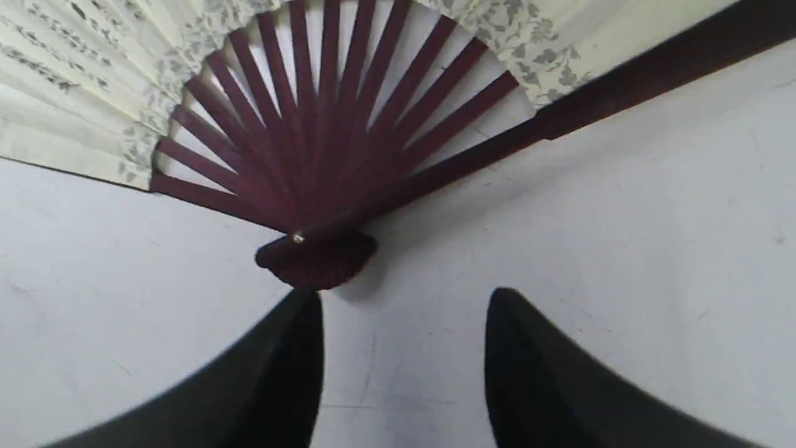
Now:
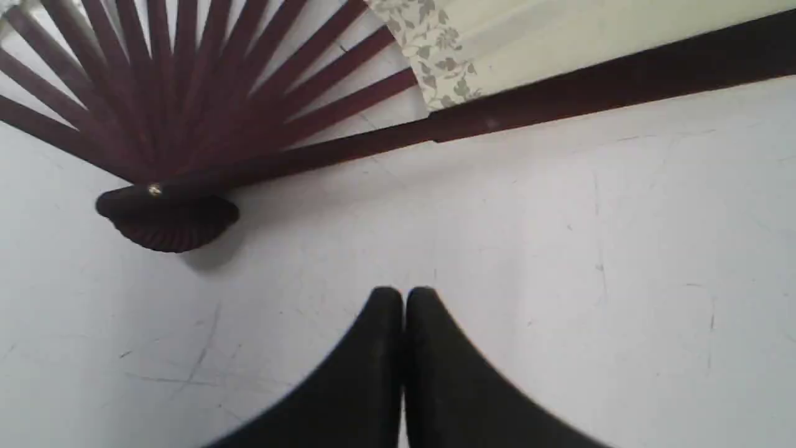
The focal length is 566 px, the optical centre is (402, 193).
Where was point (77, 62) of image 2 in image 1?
[227, 137]
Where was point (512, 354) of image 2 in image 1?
[686, 354]
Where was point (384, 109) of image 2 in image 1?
[493, 116]
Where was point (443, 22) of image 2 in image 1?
[534, 16]
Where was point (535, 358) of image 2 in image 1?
[716, 355]
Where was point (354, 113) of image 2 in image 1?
[465, 127]
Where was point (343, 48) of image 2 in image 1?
[442, 67]
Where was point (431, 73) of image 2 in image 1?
[531, 71]
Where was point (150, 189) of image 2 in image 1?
[295, 237]
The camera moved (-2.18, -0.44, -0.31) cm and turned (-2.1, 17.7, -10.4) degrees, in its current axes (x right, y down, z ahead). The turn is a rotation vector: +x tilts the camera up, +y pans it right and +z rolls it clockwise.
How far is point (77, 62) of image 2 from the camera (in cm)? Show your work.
Match in image 1: (227, 137)
Lens distortion: small
Corrected for the turn = (227, 137) rotated by (2.1, -17.7, 10.4) degrees = (25, 52)
Parallax in x = 25 - 77 = -52 px
Pixels from centre = 25 - 402 = -377 px
Depth = (focal length * move right - pixels from centre * move ahead) / parallax = (566 * (-2.18) - (-377) * (-0.31)) / (-52) = (-1233.88 - 116.87) / (-52) = -1350.75 / (-52) = 26.0 cm
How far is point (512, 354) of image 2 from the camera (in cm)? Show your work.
Match in image 1: (686, 354)
Lens distortion: small
Corrected for the turn = (686, 354) rotated by (2.1, -17.7, 10.4) degrees = (463, 347)
Parallax in x = 463 - 512 = -49 px
Pixels from centre = 463 - 402 = 61 px
Depth = (focal length * move right - pixels from centre * move ahead) / parallax = (566 * (-2.18) - 61 * (-0.31)) / (-49) = (-1233.88 - (-18.91)) / (-49) = -1214.97 / (-49) = 24.8 cm
